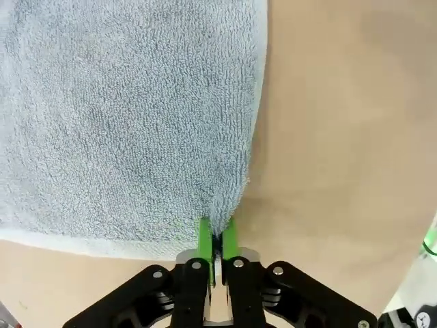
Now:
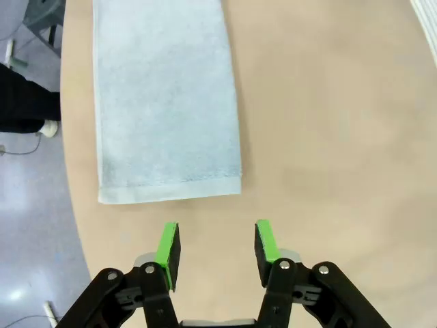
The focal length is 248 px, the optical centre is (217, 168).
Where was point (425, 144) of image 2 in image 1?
[351, 259]
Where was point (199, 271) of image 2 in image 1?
[35, 298]
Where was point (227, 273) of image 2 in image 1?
[56, 308]
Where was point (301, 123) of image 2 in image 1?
[82, 202]
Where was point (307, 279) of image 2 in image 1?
on the gripper
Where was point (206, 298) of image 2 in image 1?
[50, 316]
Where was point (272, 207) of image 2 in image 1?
[71, 279]
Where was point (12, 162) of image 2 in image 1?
out of view
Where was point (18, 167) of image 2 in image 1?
out of view
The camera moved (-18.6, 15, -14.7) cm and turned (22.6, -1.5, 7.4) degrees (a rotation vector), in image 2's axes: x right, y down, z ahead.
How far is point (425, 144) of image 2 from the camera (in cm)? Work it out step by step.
Match in image 1: (351, 259)
Lens distortion: too large to triangulate
Estimated depth ≈ 27.3 cm
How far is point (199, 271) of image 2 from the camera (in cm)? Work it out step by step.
Match in image 1: (35, 298)
Lens distortion: too large to triangulate
Estimated depth ≈ 29.6 cm
